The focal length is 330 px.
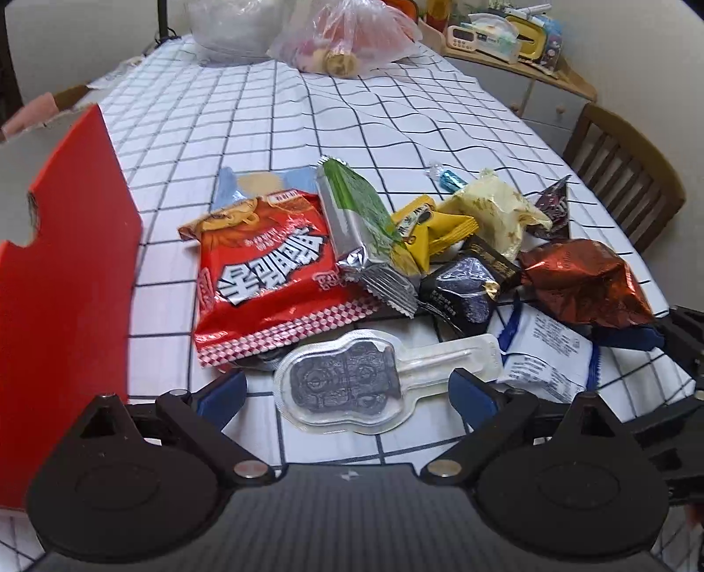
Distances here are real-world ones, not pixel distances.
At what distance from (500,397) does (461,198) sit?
0.521 feet

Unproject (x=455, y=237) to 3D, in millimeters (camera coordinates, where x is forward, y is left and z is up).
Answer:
(200, -68, 35)

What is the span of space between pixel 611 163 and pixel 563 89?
262 millimetres

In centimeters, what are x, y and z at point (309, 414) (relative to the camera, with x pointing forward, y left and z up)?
(15.2, 1.9, -5.9)

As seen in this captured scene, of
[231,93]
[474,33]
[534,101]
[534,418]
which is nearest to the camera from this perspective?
[534,418]

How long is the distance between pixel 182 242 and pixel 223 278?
81mm

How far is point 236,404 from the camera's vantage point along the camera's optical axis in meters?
0.130

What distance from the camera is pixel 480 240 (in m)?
0.200

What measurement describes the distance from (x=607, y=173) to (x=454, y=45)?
23.32 inches

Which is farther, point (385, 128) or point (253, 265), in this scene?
point (385, 128)

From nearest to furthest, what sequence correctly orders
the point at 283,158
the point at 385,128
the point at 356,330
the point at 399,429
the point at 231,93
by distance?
the point at 399,429, the point at 356,330, the point at 283,158, the point at 385,128, the point at 231,93

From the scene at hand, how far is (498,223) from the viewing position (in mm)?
202

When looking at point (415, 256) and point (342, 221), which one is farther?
point (415, 256)

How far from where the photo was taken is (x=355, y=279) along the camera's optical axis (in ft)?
0.523

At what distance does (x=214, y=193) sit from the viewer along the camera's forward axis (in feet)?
0.805

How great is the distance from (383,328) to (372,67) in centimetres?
44.0

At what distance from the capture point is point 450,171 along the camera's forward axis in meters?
0.268

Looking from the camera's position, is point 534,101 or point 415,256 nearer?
point 415,256

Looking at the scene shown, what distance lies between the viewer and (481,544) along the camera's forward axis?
38 millimetres

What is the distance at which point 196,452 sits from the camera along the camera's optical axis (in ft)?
0.219

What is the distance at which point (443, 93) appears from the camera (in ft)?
1.433

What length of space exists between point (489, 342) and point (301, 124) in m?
0.291

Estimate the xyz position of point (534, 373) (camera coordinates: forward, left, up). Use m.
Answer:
(0.157, -0.103, -0.044)
